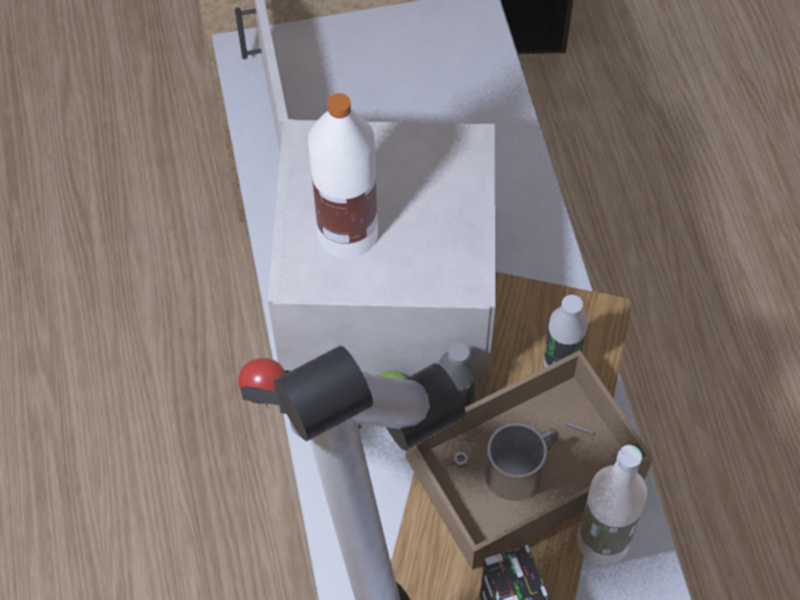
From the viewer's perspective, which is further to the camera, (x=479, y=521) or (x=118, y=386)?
(x=118, y=386)

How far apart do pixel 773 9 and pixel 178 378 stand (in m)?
1.63

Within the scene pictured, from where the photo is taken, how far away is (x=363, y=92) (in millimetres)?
2578

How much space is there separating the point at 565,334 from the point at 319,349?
368 millimetres

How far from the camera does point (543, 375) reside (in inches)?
87.64

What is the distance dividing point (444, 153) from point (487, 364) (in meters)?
0.33

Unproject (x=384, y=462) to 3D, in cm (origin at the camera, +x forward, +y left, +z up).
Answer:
(222.9, 2.3, -24.4)

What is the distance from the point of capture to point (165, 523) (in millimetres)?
2831

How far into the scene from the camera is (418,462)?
7.087 ft

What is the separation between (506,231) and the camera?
2434 mm

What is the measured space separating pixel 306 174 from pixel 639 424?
40.72 inches

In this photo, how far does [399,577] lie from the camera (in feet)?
7.02

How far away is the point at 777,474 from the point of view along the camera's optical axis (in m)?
2.88

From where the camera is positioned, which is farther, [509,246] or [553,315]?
[509,246]

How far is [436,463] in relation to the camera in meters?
2.22

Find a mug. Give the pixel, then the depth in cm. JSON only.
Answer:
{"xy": [517, 460], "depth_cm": 222.2}

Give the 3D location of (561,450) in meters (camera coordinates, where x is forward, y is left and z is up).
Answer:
(2.234, -0.243, -0.227)

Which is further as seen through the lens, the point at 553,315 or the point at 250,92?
the point at 250,92
